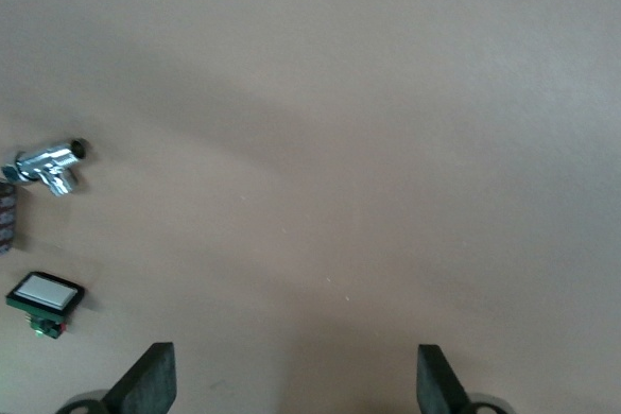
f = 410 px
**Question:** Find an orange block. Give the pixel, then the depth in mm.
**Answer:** not in frame

